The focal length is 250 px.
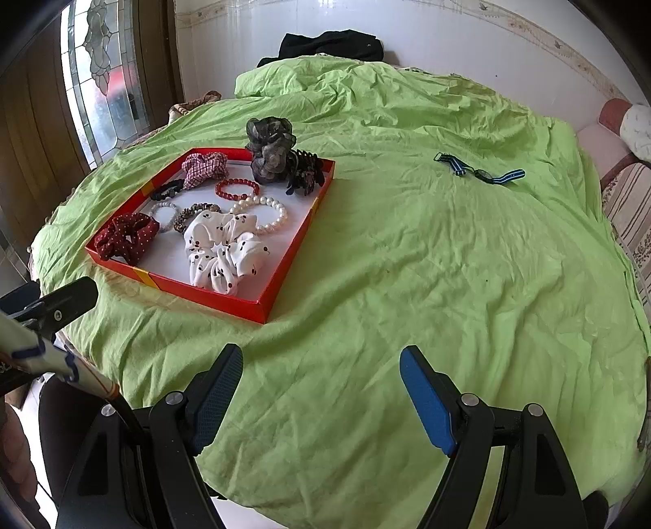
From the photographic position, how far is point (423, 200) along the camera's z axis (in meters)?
0.323

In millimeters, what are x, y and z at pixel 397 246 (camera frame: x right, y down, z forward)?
(83, -37, 263)

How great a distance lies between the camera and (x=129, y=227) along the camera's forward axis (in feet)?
0.720

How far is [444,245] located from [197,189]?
0.343 meters

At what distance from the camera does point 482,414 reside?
0.200 feet

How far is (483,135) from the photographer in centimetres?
42.7

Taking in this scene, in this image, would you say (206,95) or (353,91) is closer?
(353,91)

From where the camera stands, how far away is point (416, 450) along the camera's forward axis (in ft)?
0.447

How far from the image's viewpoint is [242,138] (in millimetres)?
446

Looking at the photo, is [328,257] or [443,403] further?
[328,257]

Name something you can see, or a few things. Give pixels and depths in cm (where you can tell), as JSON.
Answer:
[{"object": "grey flower clip", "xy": [271, 151], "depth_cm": 26.8}, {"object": "red bead bracelet", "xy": [238, 189]}, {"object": "shallow red tray", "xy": [269, 298], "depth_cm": 19.6}, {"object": "white cherry-print scrunchie", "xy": [222, 252], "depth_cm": 19.2}, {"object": "blue striped watch", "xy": [480, 171], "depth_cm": 42.1}, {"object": "pearl bracelet", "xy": [261, 214]}]

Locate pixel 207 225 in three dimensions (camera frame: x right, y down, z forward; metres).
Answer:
(-0.101, -0.049, 0.201)

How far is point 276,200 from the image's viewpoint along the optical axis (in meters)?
0.287

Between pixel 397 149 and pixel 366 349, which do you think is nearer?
pixel 366 349

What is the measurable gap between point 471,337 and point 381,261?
0.117m

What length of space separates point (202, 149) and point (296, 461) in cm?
46.2

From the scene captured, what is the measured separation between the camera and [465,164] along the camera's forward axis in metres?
0.412

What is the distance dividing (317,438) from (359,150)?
452 millimetres
